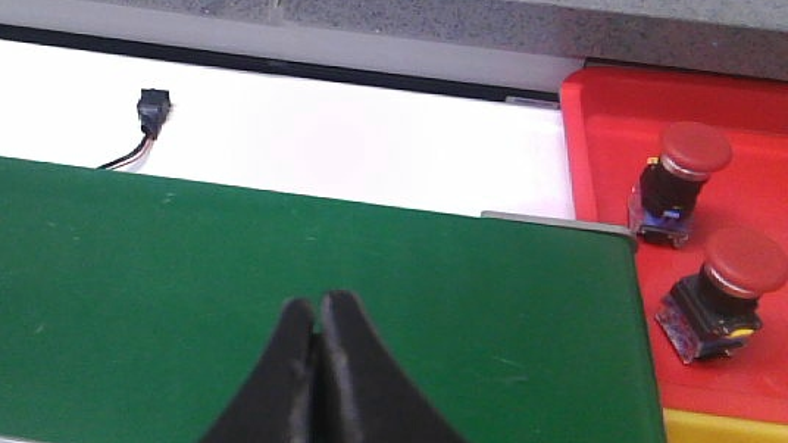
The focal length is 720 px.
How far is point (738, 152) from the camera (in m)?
0.508
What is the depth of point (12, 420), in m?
0.303
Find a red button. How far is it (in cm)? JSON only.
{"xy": [744, 256], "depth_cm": 35.3}
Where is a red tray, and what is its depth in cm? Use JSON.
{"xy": [616, 109], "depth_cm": 52.3}
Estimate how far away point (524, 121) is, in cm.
53.2
